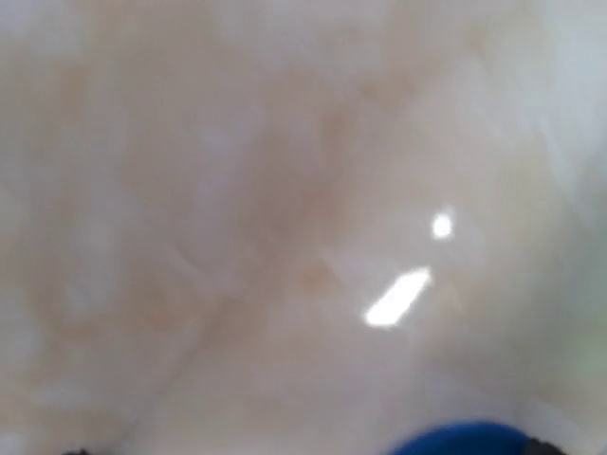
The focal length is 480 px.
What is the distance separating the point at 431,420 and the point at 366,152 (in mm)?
56

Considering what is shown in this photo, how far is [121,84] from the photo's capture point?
0.281 feet

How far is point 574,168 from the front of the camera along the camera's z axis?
0.300 ft

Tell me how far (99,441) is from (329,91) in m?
0.08

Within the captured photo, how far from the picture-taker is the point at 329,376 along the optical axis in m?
0.09

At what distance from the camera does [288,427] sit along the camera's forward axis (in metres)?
0.09

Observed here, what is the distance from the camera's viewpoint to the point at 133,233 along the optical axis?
3.47 inches

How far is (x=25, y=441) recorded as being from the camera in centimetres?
9.0

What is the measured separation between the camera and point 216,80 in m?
0.09

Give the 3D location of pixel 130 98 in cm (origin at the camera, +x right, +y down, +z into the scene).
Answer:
(-3.1, -2.4, 8.6)

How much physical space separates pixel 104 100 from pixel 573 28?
0.314 feet

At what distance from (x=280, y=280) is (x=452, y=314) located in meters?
0.04

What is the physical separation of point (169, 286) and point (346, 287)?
0.03 meters

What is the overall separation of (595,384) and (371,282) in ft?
0.19

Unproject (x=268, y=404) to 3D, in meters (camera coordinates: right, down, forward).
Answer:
(-0.006, 0.035, 0.092)

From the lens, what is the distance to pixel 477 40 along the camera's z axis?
0.09 metres

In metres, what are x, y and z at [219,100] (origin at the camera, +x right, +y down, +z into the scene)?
(-0.015, -0.024, 0.087)

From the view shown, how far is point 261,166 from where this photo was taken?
88 mm
